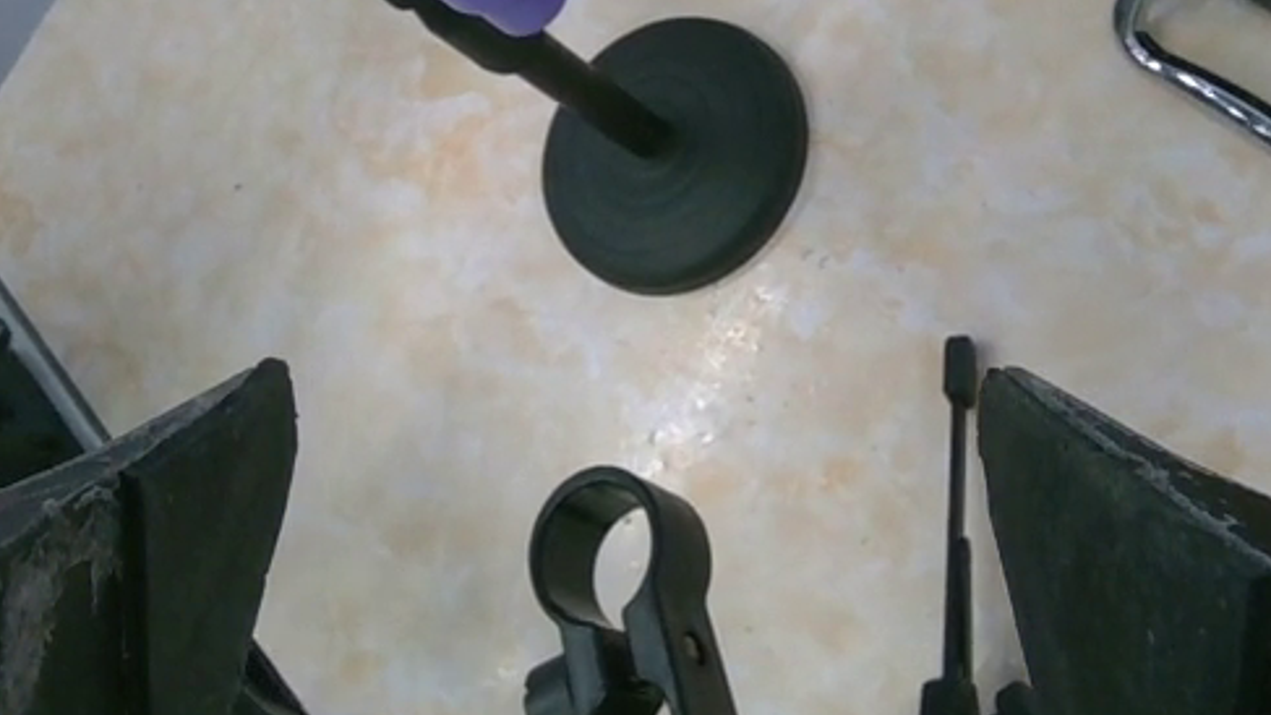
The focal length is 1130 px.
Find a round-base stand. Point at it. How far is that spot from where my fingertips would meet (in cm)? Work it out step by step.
Where the fingertips would meet: at (635, 391), depth ≈ 14.9 cm
Round-base stand: at (669, 215), depth ≈ 41.9 cm
Forward = object depth - fingertip depth = 41.9 - 14.9 = 27.0 cm
Right of the fingertips ≈ 0.5 cm
Down from the fingertips ≈ -2.8 cm
Total distance = √(forward² + right² + down²) = √(27.0² + 0.5² + (-2.8)²) = 27.1 cm
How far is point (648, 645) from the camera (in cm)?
18.7
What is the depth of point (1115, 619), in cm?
10.4
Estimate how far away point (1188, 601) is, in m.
0.091
